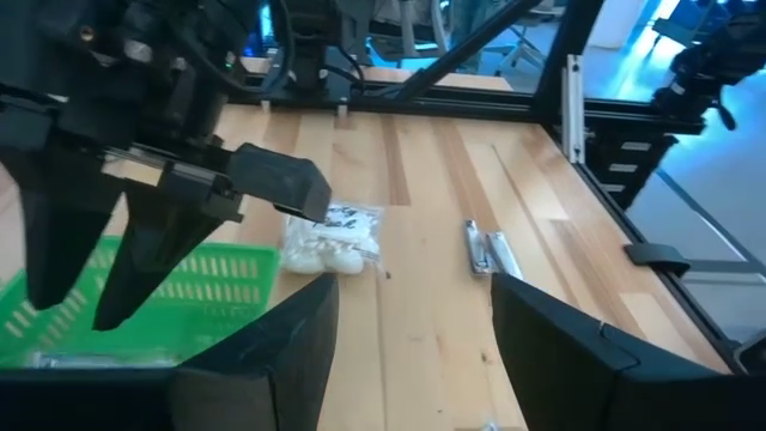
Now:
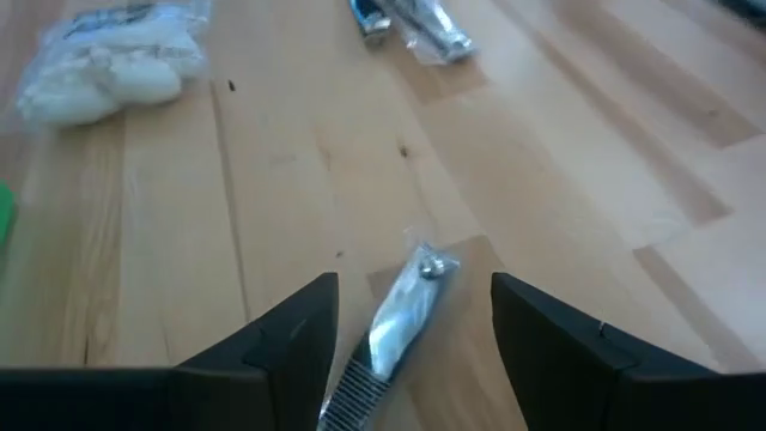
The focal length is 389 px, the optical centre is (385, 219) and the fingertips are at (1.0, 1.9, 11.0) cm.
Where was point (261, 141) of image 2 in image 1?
[403, 321]
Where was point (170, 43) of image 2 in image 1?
[365, 243]
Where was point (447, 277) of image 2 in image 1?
out of view
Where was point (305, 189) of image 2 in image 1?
[425, 363]
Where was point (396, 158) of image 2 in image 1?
[479, 361]
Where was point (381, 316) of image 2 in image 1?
out of view
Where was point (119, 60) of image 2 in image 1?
[337, 248]
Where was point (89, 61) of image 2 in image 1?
[323, 245]
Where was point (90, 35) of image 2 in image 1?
[327, 231]
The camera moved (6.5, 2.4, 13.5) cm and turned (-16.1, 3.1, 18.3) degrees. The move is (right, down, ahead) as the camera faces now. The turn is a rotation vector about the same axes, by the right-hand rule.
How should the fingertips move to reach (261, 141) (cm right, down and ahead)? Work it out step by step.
Same point in image 1: (403, 321)
Lens distortion: small
Corrected for the turn = (403, 321) rotated by (16.1, -3.1, -18.3) degrees = (395, 204)
Parallax in x = 395 - 261 = 134 px
Pixels from centre = 395 - 385 = 10 px
Depth = (focal length * move right - pixels from centre * move ahead) / parallax = (389 * 6.5 - 10 * 13.5) / 134 = (2528.5 - 135) / 134 = 2393.5 / 134 = 17.9 cm
Right of the camera = (x - centre x) * depth / focal length = (261 - 385) * 17.9 / 389 = -5.7 cm
Down from the camera = (y - centre y) * depth / focal length = (141 - 219) * 17.9 / 389 = -3.6 cm
Offset = (right, down, depth) - fingertips = (-5.7, -3.6, 17.9) - (1.0, 1.9, 11.0) = (-6.7, -5.5, 6.9) cm
Would closing now pinch that exact spot? no
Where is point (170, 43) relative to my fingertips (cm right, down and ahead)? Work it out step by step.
Same point in image 1: (365, 243)
Lens distortion: small
Corrected for the turn = (365, 243) rotated by (16.1, -3.1, -18.3) degrees = (335, 143)
Parallax in x = 335 - 170 = 165 px
Pixels from centre = 335 - 385 = -50 px
Depth = (focal length * move right - pixels from centre * move ahead) / parallax = (389 * 6.5 - (-50) * 13.5) / 165 = (2528.5 - (-675)) / 165 = 3203.5 / 165 = 19.4 cm
Right of the camera: about -10.9 cm
Down from the camera: about -8.9 cm
Offset = (right, down, depth) - fingertips = (-10.9, -8.9, 19.4) - (1.0, 1.9, 11.0) = (-11.9, -10.8, 8.4) cm
Would closing now pinch that exact spot? no
